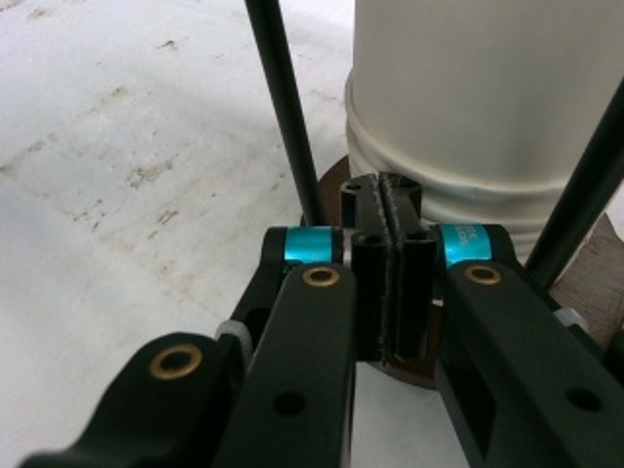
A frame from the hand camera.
> is the point at (x=195, y=287) closer than 7 cm to the camera
Reply YES or NO.
NO
> Where along the depth axis is the point at (x=344, y=338), counting from the camera in cm?
6.0 cm
> Let me check the distance from the point at (x=593, y=277) to the point at (x=2, y=277). (in cm)
21.8 cm
> Give an estimate of the distance between the point at (x=344, y=338) and the point at (x=201, y=326). (in cm)
9.8 cm
